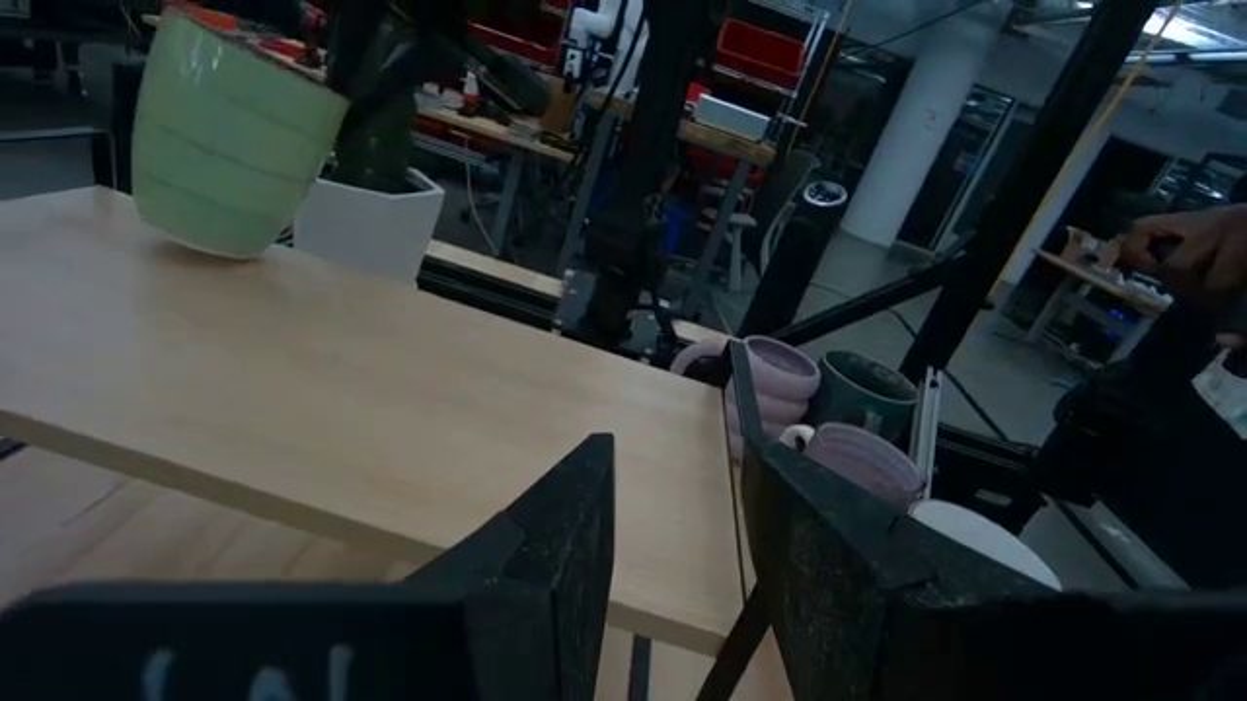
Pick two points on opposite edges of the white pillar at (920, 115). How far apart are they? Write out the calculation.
Real span: about 42.8 cm
Edges: (897, 103), (950, 130)
Span in the image = sqrt((950 - 897)^2 + (130 - 103)^2) = 59 px
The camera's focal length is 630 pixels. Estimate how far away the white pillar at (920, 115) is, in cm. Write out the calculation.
Depth = focal length * real span / span in the image = 630 * 42.8 / 59 = 457.0 cm
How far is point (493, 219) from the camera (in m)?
3.546
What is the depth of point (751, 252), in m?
3.135
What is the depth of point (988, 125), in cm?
448.7
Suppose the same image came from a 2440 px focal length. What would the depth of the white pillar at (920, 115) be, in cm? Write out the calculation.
Depth = focal length * real span / span in the image = 2440 * 42.8 / 59 = 1770.0 cm
